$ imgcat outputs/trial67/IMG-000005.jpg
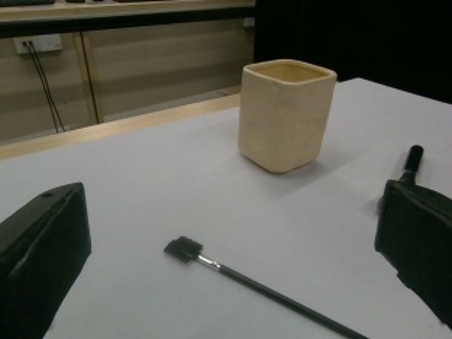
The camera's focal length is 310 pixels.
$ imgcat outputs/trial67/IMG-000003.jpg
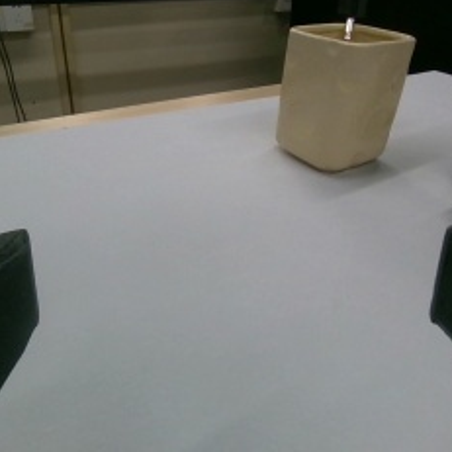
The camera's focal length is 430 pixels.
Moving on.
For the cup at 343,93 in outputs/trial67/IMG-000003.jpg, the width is 9.8 centimetres.
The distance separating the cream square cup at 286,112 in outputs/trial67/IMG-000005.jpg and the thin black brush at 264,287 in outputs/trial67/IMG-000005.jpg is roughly 17.1 centimetres.
